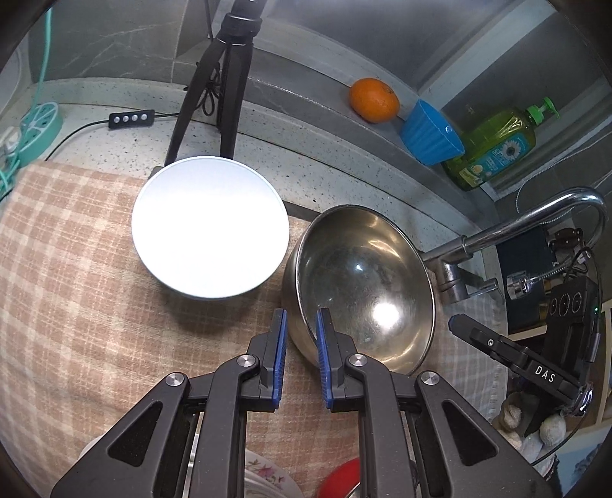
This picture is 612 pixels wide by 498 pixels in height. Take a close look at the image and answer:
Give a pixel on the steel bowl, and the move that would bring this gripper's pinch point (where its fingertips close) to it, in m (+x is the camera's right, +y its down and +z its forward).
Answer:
[363,291], offset (0.053, -0.003, 0.063)

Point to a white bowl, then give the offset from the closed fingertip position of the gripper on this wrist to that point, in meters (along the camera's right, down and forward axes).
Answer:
(210, 230), offset (-0.058, -0.050, 0.011)

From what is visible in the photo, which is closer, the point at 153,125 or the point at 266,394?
the point at 266,394

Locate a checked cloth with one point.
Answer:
(77, 307)

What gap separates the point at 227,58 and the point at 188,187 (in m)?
0.121

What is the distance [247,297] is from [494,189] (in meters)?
0.685

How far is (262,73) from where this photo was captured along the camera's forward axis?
24.1cm

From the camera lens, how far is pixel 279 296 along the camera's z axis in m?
0.207

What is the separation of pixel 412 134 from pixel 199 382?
388 millimetres

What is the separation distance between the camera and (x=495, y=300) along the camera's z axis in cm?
42.7

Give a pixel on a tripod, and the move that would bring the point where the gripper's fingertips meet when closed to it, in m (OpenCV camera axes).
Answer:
(226, 77), offset (-0.065, -0.187, 0.022)

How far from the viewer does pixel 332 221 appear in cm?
18.4

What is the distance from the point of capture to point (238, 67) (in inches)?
5.69

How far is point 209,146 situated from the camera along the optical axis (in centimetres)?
26.7

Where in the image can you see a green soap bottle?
(493, 149)

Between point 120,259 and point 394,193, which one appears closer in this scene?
point 120,259

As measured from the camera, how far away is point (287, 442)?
15.9cm

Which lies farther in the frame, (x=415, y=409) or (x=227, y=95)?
(x=227, y=95)

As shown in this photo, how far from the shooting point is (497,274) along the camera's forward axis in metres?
0.459

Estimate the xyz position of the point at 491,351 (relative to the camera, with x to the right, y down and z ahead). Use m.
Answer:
(0.151, 0.078, 0.130)

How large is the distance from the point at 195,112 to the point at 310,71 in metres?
0.191

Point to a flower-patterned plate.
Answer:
(264, 473)

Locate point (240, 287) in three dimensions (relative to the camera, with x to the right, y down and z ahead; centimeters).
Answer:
(-3.6, 2.0, 13.5)
